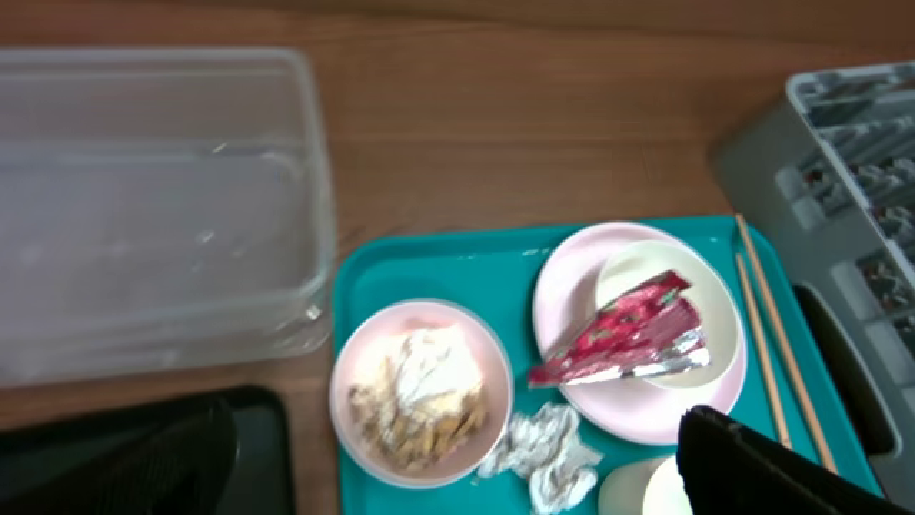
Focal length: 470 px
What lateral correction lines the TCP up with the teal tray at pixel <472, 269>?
1.1 cm right
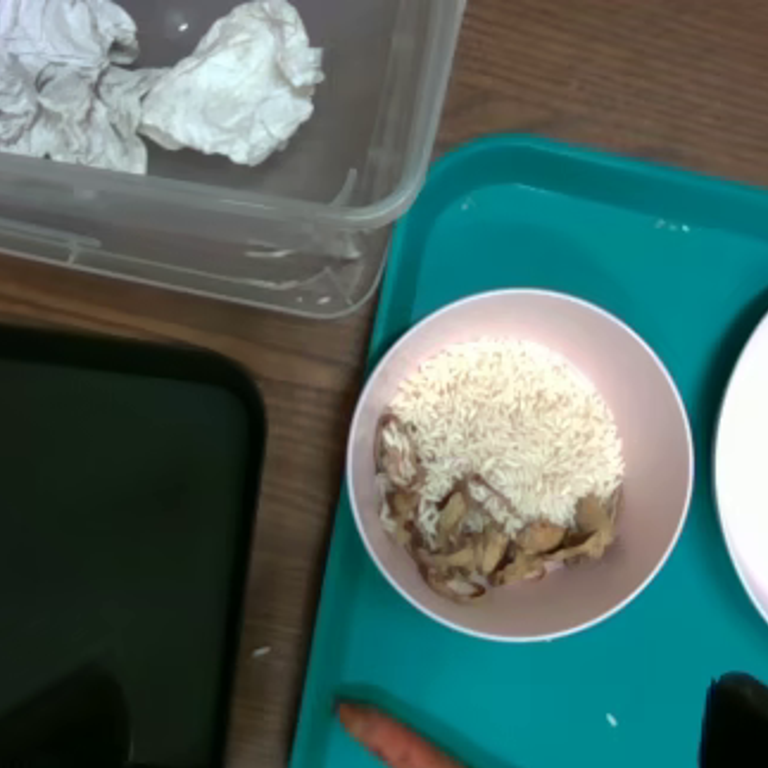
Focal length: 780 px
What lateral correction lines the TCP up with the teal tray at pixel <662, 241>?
10.0 cm right
